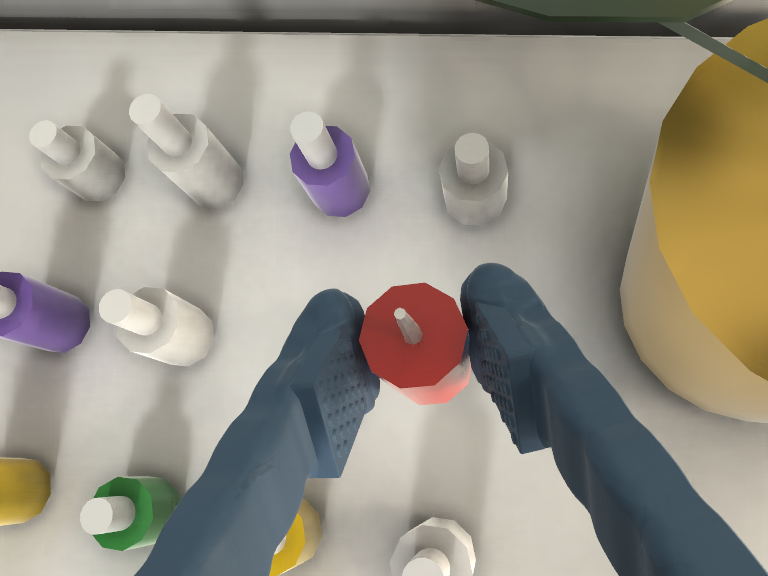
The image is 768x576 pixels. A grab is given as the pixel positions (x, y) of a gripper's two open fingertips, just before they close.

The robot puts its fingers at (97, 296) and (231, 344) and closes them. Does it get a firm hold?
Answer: Yes

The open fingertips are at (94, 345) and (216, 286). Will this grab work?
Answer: Yes

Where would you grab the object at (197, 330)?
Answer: [[153, 399], [166, 253]]

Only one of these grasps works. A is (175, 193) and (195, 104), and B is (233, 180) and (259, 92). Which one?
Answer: A

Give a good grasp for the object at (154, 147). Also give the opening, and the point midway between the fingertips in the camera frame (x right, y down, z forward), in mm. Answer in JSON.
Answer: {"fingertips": [[139, 190], [228, 109]], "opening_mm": 48, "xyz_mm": [-79, -55, 266]}

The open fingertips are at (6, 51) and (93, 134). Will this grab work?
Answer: No

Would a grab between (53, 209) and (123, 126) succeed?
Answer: Yes

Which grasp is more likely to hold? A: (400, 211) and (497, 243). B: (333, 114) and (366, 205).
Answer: B

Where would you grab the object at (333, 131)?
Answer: [[276, 196], [382, 138]]

